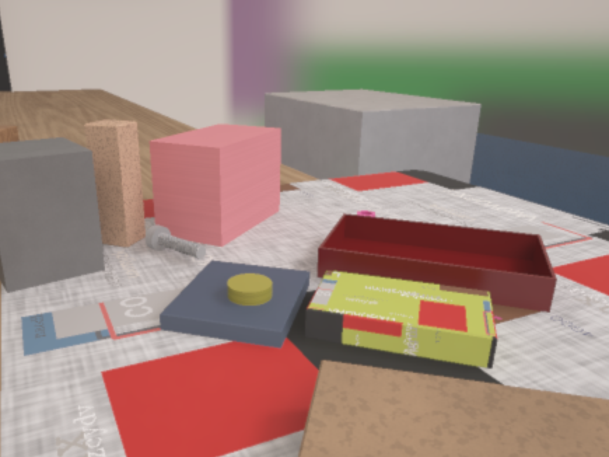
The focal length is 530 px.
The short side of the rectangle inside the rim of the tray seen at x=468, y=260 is 2.5 inches.
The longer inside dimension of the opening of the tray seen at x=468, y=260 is 4.4 inches.
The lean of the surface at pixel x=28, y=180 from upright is 0°.
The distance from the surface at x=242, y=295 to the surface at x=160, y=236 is 4.0 inches.
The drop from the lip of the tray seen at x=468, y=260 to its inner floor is 0.6 inches.
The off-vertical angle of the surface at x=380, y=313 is 88°.
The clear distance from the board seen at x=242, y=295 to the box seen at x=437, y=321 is 0.3 inches.
